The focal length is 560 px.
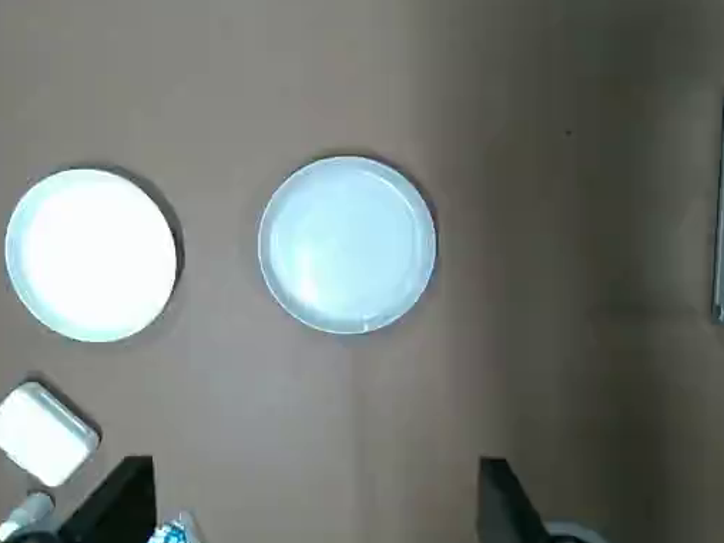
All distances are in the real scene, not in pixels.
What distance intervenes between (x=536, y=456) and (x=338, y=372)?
0.247m

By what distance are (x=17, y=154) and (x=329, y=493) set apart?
0.509 m

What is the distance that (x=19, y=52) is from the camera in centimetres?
56.2

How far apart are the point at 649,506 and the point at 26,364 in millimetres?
736

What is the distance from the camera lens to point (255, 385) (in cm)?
61.7

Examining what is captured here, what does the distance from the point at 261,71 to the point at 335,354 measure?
30.7 centimetres

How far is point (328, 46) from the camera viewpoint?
56.2 centimetres

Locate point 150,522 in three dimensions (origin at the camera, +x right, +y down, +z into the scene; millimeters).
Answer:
(-53, 63, 135)

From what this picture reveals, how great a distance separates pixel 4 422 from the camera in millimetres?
592

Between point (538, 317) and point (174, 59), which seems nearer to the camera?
point (174, 59)

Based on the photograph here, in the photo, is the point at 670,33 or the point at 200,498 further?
the point at 200,498

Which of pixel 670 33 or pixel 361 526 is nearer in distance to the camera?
pixel 670 33

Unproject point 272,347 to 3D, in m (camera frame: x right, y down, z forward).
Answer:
(-0.099, 0.084, 0.610)

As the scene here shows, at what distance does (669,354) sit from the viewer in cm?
61.0

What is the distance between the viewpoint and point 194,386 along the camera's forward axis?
61.7 cm

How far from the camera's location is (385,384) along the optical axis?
61.6 centimetres

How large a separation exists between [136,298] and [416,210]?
316mm

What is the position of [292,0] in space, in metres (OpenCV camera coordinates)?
(-0.069, -0.270, 0.556)

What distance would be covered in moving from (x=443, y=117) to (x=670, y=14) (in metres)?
0.242

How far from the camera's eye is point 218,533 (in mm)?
645

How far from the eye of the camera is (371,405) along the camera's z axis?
2.034 ft
